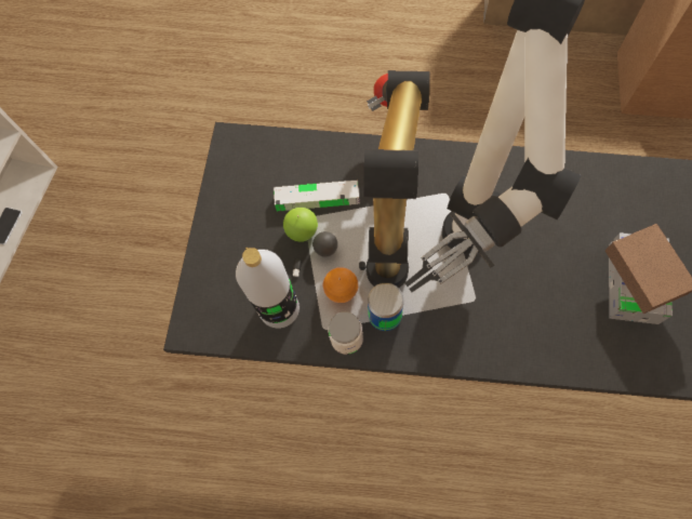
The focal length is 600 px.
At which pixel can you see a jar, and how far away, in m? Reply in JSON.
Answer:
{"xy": [345, 332], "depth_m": 1.201}

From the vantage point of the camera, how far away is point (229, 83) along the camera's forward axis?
2.583 meters

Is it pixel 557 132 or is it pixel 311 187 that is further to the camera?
pixel 311 187

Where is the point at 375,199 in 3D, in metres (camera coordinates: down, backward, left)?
(-0.095, -0.952, -0.047)

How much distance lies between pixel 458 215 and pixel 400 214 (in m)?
0.303

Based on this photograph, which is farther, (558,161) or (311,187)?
(311,187)

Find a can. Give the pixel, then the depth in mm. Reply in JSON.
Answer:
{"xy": [385, 306], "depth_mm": 1206}

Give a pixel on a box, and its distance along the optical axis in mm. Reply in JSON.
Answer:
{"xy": [650, 268], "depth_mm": 1196}

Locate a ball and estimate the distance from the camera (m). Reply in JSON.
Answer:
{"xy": [324, 243], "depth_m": 1.323}

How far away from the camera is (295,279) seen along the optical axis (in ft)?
4.446

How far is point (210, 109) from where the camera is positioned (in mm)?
2539

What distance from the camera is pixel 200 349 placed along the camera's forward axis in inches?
51.49

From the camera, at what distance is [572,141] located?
240.0 centimetres

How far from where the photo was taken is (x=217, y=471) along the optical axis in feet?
6.588

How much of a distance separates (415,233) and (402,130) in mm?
460

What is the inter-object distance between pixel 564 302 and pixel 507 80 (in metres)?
0.576

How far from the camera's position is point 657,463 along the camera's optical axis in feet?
6.350

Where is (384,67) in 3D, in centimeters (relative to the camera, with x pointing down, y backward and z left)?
(-82.5, -257.8, -16.5)

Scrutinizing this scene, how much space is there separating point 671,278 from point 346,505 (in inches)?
49.60

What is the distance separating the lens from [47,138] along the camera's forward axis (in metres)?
2.523

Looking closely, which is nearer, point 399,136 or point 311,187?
point 399,136
